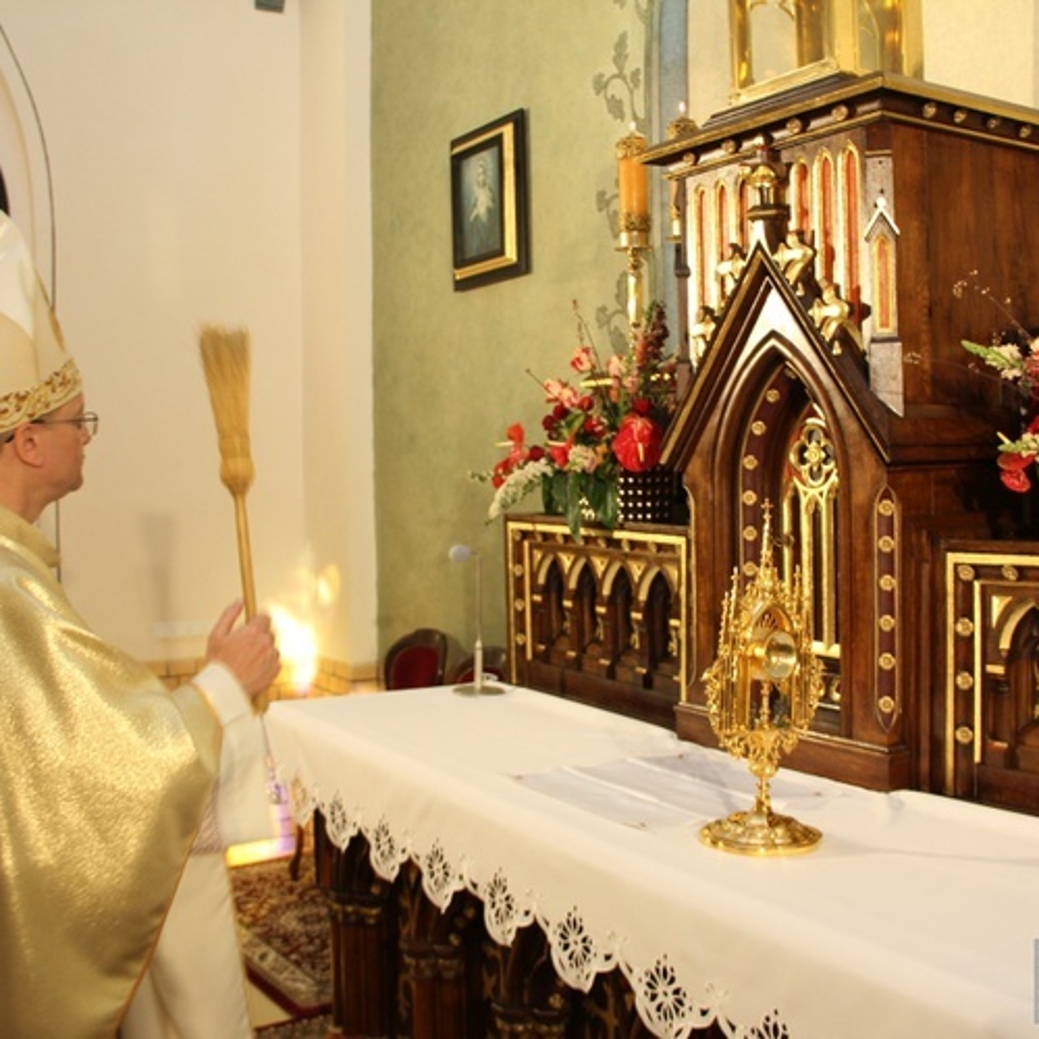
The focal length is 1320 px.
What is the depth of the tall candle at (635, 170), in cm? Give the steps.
Endpoints: (632, 130), (635, 220)
Physical size ≈ 27.6 cm
Apparent size = √((635 − 632)² + (220 − 130)²) = 90 px
Distance = focal length × physical size / apparent size = 1320 × 27.6 / 90 = 404.8 cm
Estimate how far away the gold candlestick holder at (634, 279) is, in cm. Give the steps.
Endpoints: (633, 216), (637, 328)
Physical size ≈ 35.3 cm
Apparent size = √((637 − 633)² + (328 − 216)²) = 112 px
Distance = focal length × physical size / apparent size = 1320 × 35.3 / 112 = 416.0 cm
